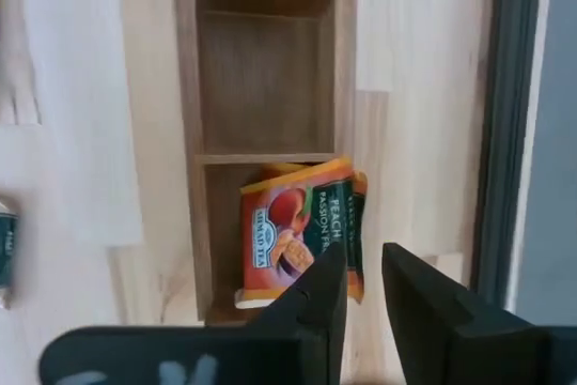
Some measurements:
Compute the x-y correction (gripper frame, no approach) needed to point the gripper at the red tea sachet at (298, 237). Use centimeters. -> Left by 2.7 cm and down by 2.6 cm
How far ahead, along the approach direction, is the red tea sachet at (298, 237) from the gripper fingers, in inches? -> Around 2.4 in
